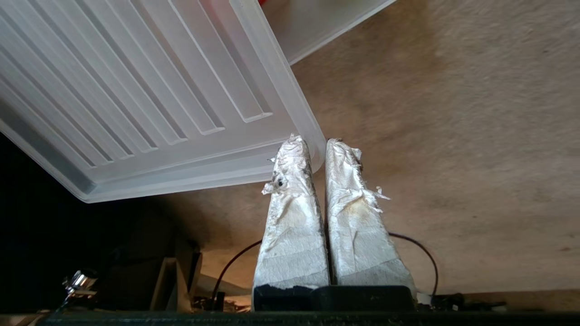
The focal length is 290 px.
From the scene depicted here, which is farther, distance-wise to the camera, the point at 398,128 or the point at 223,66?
the point at 398,128

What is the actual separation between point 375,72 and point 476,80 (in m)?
0.096

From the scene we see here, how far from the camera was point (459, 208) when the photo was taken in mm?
495

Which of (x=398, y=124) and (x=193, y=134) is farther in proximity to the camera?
(x=398, y=124)

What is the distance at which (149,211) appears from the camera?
1.680 ft

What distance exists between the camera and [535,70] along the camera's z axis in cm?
26.3

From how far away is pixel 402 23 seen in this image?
0.239m

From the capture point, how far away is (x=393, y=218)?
1.795 feet

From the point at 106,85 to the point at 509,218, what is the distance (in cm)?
61.5

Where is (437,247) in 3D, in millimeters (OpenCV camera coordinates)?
(329, 184, 648)

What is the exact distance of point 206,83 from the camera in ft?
0.559

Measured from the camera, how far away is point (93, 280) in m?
0.337

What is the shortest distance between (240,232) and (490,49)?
59.2cm

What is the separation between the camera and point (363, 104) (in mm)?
314

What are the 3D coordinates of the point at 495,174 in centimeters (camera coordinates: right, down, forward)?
(28.6, 1.3, 40.3)

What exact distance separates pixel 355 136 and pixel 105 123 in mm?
262

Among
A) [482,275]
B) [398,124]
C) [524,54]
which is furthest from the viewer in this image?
[482,275]

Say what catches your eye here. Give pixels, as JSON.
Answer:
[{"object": "thin black cable", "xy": [427, 249]}, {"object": "box", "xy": [317, 27]}]
